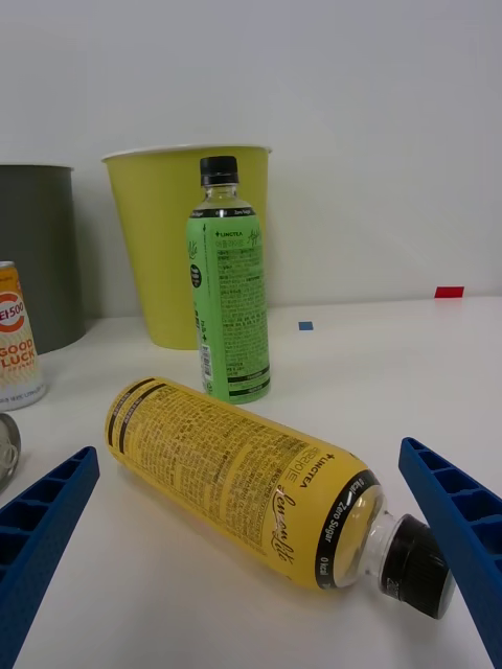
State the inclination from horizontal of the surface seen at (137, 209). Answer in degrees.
83
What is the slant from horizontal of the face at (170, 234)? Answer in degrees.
85
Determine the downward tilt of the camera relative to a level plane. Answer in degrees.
19
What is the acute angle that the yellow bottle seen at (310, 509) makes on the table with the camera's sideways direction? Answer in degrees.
41
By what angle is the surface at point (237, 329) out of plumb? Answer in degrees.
1
